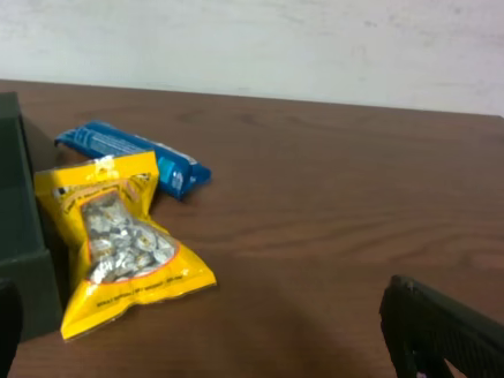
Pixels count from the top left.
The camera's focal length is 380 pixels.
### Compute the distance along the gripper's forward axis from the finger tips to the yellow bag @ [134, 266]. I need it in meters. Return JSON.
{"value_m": 0.144}

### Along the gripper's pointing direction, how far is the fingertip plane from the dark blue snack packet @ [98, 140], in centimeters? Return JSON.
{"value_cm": 30.9}

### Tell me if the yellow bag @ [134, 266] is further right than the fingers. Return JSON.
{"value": false}

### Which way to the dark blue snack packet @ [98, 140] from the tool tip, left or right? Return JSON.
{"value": "left"}

